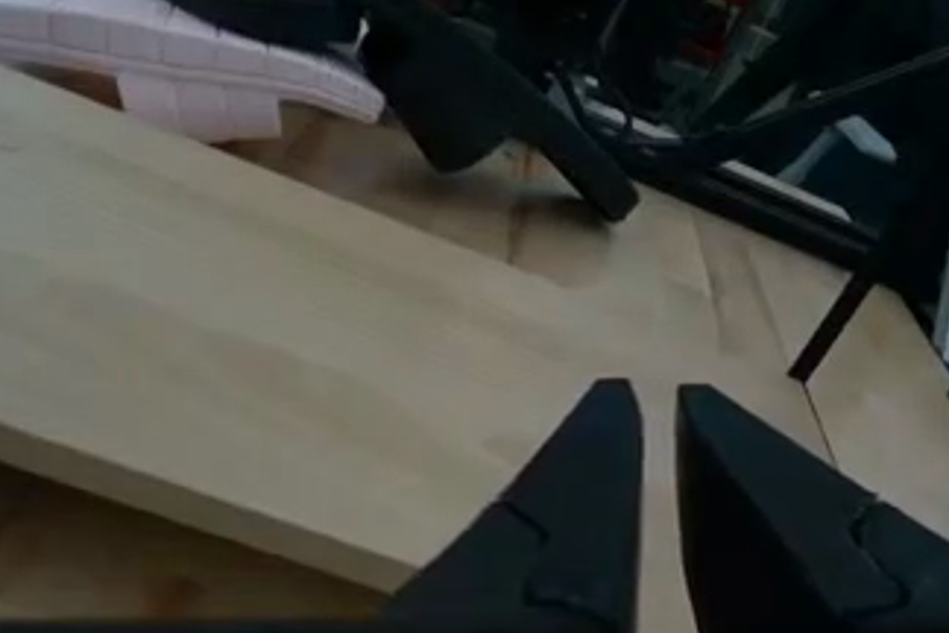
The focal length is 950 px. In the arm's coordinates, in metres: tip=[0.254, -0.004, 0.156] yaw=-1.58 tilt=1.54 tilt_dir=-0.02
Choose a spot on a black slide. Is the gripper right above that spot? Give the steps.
Black slide: pixel (467, 101)
Where the gripper would land: below the picture
Gap right in the picture ≈ -0.042 m
Gap up in the picture ≈ 0.440 m
Picture right, in the arm's axes = (cos(yaw), sin(yaw)) = (cos(-1.58), sin(-1.58)) = (-0.009, -1.000)
Picture up, in the arm's axes = (-sin(yaw), cos(yaw)) = (1.000, -0.009)
Move = gap right × picture right + gap up × picture up = -0.042 × (-0.009, -1.000) + 0.440 × (1.000, -0.009) = (0.440, 0.038) m
Goal = tip + move = (0.254, -0.004) + (0.440, 0.038) = (0.694, 0.034) m
Distance to move = √(0.440² + 0.038²) = 0.442 m
Lined up (within 0.02 m)? 0.442 ≥ 0.02, so no
